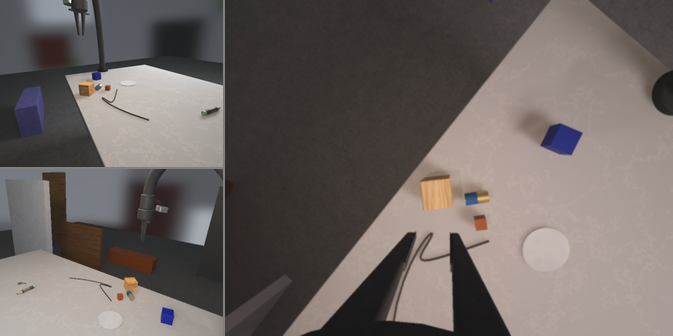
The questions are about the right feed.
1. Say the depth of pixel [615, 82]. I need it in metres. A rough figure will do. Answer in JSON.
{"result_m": 0.40}
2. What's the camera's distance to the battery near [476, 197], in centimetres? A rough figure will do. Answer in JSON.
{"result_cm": 41}
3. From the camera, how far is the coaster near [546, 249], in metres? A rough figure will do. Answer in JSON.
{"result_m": 0.43}
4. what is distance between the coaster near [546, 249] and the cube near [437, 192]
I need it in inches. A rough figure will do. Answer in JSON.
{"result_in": 11}
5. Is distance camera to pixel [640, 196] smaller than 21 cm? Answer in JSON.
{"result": false}
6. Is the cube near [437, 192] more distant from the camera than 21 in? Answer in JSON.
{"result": false}
